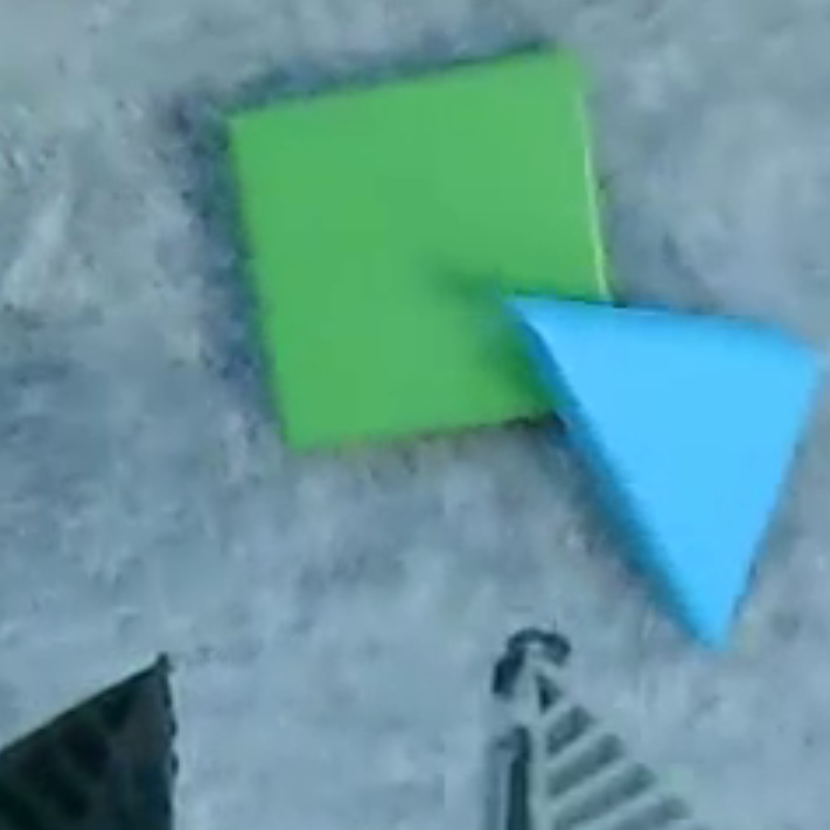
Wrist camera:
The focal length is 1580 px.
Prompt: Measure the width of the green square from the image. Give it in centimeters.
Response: 3.4 cm.

